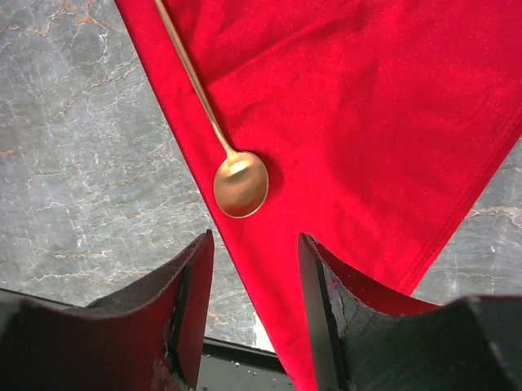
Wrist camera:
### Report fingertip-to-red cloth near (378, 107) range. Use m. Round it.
0.13 meters

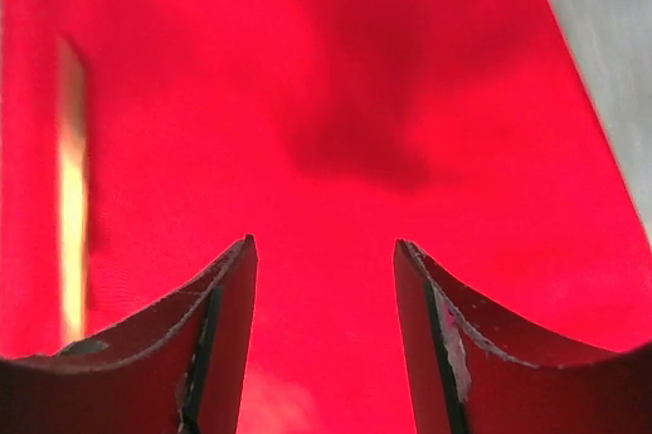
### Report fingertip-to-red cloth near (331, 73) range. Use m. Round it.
0.06 meters

